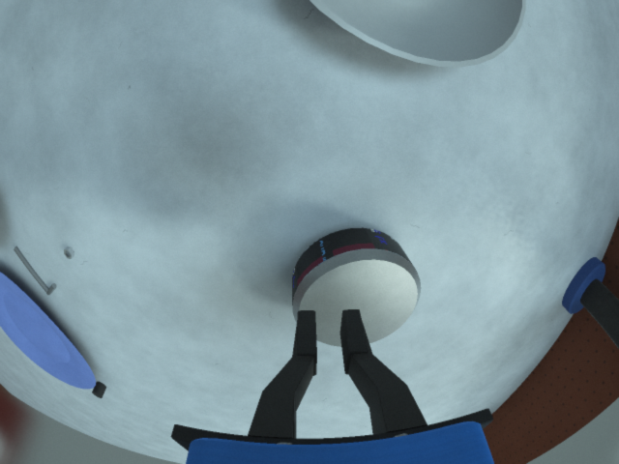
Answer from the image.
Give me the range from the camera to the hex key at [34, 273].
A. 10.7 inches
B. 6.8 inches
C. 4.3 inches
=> B.
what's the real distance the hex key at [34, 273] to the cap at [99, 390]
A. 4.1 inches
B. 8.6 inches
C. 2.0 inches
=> B.
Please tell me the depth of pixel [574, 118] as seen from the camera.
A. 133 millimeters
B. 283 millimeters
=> A.
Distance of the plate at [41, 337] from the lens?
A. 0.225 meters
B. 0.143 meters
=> A.
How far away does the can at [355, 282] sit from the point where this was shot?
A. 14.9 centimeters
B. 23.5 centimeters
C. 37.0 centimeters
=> A.
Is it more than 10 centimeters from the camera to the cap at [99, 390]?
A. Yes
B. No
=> A.
